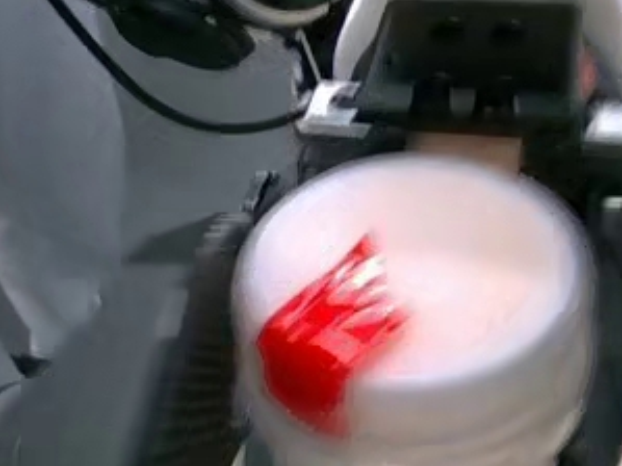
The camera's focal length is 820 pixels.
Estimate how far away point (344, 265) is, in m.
0.09
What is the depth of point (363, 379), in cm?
7.7
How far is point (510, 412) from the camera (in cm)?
7.9
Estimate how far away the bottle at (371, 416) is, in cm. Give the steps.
Real size ≈ 3.4 cm
Edge pixels: (250, 416), (577, 416)
Size in the image = 577 - 250 = 327 px
Depth = focal length × real size / size in the image = 820 × 3.4 / 327 = 8.5 cm
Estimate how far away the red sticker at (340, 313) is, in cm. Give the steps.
Real size ≈ 2.0 cm
Edge pixels: (286, 408), (376, 250)
Size in the image = √((376 - 286)² + (408 - 250)²) = 182 px
Depth = focal length × real size / size in the image = 820 × 2.0 / 182 = 9.0 cm
